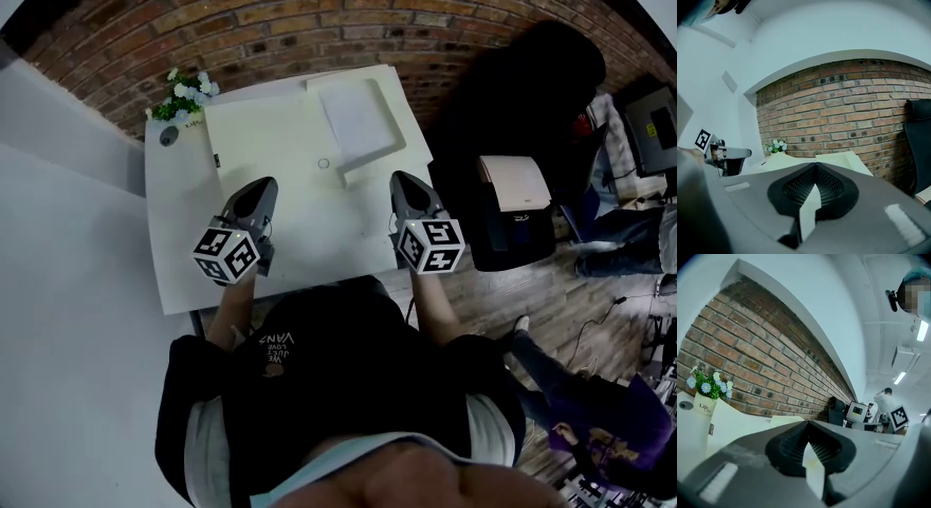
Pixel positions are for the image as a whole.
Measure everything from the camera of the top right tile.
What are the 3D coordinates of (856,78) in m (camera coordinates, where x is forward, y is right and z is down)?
(0.382, 0.344, -0.333)

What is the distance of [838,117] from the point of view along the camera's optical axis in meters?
0.458

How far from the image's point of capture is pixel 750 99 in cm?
71.6

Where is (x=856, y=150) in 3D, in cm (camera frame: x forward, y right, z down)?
(42.3, 35.6, 16.3)

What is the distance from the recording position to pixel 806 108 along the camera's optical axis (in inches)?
21.34

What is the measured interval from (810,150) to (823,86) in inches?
19.09

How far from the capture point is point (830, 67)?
43.9 cm

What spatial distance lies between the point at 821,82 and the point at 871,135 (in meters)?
0.508

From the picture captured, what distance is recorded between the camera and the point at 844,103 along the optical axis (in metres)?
0.432

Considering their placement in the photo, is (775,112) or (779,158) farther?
(775,112)

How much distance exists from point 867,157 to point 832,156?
0.269m

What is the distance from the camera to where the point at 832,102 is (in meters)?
0.465

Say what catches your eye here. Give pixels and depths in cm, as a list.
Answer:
- tray (842,159): 39.8 cm

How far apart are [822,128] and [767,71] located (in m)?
0.601

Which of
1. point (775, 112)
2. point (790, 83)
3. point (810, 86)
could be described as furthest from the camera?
point (775, 112)

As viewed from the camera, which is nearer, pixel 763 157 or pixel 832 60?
pixel 832 60

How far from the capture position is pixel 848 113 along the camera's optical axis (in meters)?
0.430

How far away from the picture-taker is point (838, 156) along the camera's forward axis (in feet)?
1.356
